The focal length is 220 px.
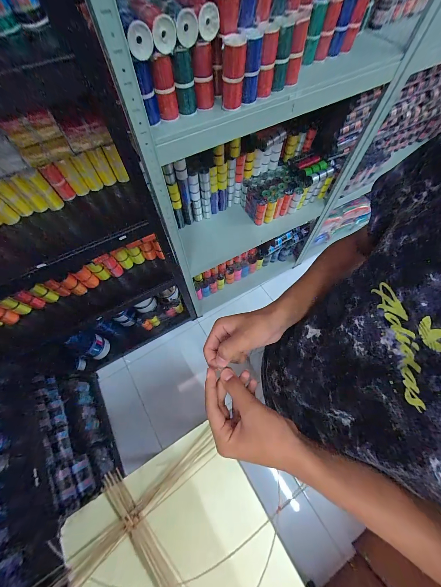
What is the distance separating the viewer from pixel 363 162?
0.986 m

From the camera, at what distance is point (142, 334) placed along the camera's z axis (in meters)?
1.358

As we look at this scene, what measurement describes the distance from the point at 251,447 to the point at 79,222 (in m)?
0.783

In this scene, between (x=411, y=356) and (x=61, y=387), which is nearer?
(x=411, y=356)

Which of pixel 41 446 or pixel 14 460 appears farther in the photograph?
pixel 41 446

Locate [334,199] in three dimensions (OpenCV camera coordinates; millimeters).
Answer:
(561, -462, 1083)

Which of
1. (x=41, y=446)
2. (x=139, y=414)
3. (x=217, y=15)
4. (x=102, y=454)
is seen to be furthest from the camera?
(x=139, y=414)

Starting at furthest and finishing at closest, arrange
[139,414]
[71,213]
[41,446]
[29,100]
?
[139,414], [41,446], [71,213], [29,100]

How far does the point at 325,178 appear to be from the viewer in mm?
971

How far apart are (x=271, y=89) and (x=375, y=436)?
2.409 ft

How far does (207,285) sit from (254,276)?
13.26 inches

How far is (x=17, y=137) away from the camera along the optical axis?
1.619ft

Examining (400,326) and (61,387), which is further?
(61,387)

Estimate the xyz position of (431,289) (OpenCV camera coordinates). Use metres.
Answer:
(0.169, -0.003, 0.177)

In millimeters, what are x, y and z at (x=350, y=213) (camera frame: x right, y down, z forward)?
(808, -497, 1374)

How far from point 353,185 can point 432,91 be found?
1.609ft

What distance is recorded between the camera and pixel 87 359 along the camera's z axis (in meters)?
1.239

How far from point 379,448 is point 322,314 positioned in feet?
0.526

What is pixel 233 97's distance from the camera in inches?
20.31

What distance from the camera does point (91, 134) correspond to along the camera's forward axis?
54.4 cm

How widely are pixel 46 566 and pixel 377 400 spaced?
945 mm

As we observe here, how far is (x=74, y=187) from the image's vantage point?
2.115 ft

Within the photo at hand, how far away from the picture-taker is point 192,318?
56.17 inches
